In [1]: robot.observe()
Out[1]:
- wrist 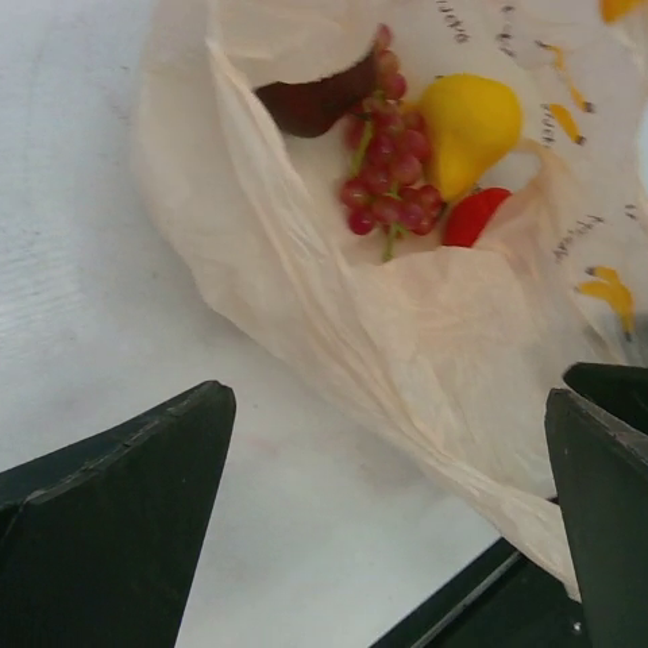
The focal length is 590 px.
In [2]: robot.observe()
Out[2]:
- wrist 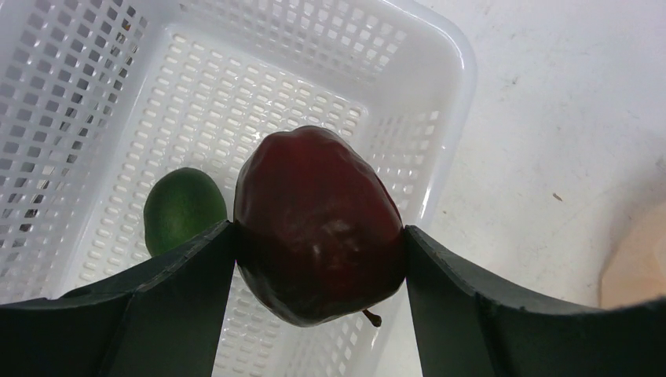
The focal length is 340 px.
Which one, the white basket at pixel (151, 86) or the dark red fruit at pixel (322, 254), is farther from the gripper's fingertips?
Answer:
white basket
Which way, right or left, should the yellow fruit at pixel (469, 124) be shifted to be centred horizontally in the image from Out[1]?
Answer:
left
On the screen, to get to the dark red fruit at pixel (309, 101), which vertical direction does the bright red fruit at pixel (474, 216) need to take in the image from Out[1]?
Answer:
up
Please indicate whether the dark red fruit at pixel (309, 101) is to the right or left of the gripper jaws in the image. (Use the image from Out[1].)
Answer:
left
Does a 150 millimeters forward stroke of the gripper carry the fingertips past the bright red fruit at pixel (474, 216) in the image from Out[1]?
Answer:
No
